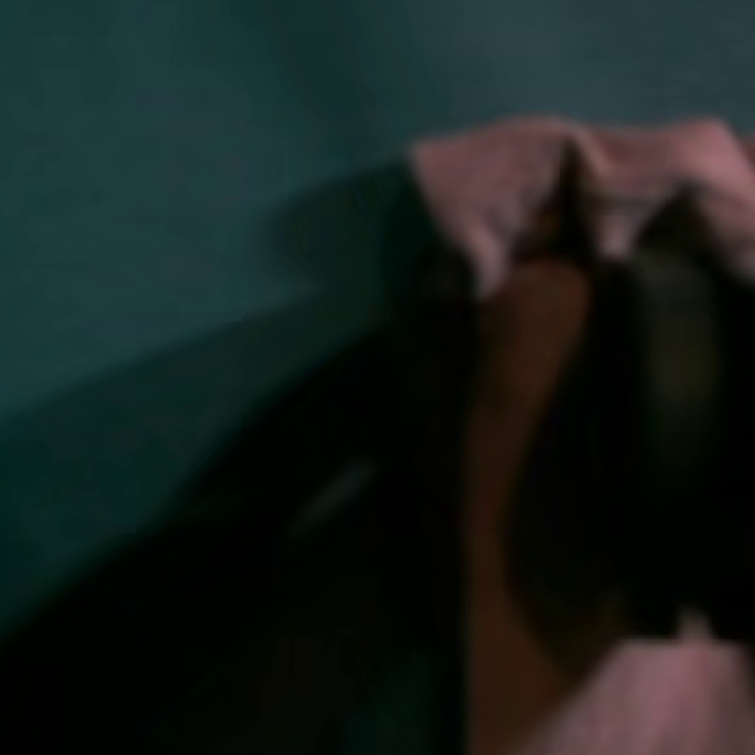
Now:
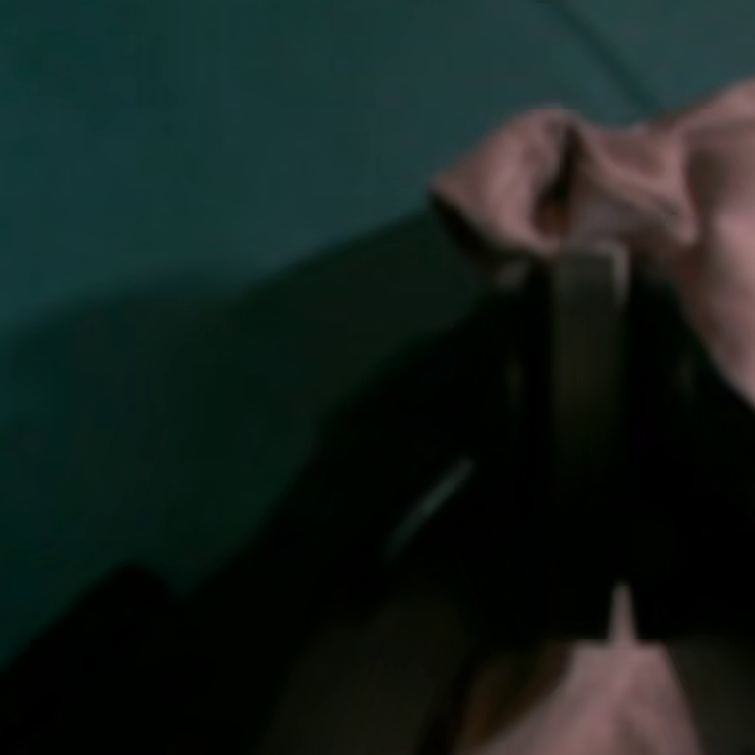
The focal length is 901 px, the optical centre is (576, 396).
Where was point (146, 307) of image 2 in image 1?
[315, 347]
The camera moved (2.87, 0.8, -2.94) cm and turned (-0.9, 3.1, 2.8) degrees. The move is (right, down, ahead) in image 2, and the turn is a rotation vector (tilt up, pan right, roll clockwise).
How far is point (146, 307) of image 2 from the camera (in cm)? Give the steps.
Match in image 1: (315, 347)
Lens distortion: small
With the camera's turn undone = (315, 347) rotated by (0.9, -3.1, -2.8) degrees = (259, 346)
Parallax in x = 259 − 146 = 113 px
Pixels from centre = 259 − 576 = -317 px
Depth = (focal length × move right − pixels from centre × move ahead) ÷ parallax = (901 × 2.87 − (-317) × (-2.94)) ÷ 113 = (2585.87 − 931.98) ÷ 113 = 1653.89 ÷ 113 = 14.6 cm
